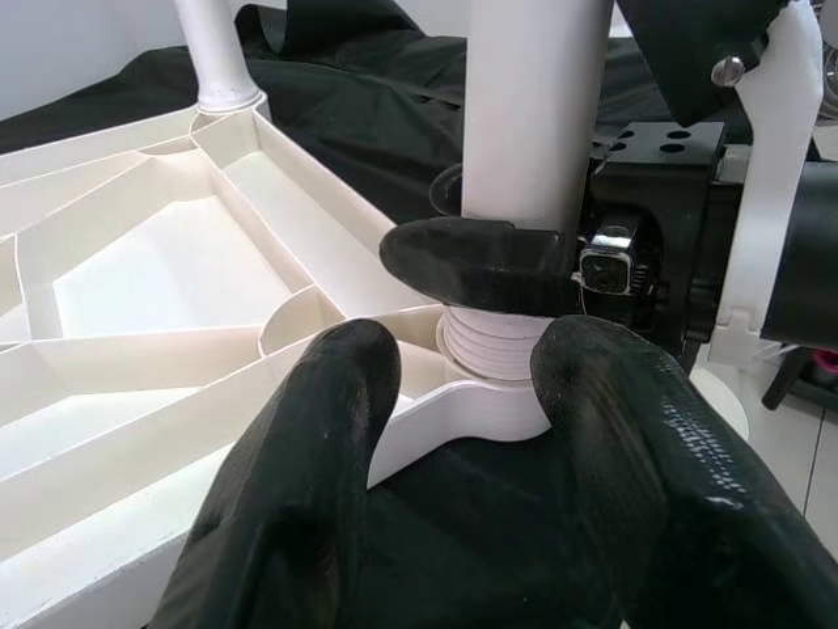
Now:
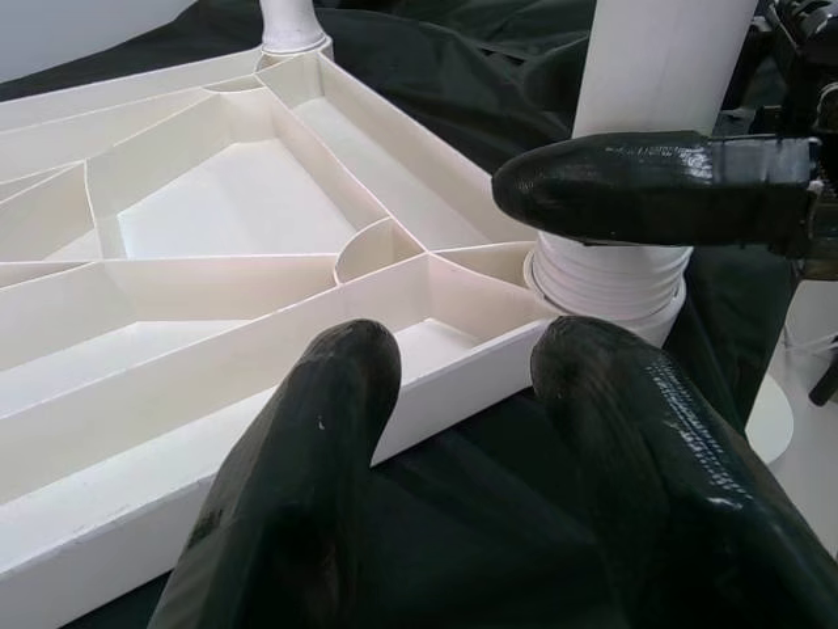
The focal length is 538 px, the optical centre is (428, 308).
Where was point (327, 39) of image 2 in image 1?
[263, 96]
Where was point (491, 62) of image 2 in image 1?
[425, 111]
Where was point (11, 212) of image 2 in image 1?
out of view
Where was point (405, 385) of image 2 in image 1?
hidden
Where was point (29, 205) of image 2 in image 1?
out of view
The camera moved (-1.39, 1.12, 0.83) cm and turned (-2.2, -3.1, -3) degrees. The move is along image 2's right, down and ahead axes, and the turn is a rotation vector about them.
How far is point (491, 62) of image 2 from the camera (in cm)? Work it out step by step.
Same point in image 1: (425, 111)
Lens distortion: small
With the camera's turn undone = (425, 111) rotated by (2.2, 3.1, 3) degrees = (465, 88)
Shift in x = 465 − 491 = -26 px
Pixels from centre = 465 − 428 = 37 px
Depth = (focal length × move right − pixels from centre × move ahead) ÷ shift = (538 × (-1.39) − 37 × 0.83) ÷ (-26) = (-747.82 − 30.71) ÷ (-26) = -778.53 ÷ (-26) = 29.9 cm
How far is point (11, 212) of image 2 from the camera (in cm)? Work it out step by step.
Same point in image 1: out of view, so can't triangulate
Depth ≈ 17.5 cm
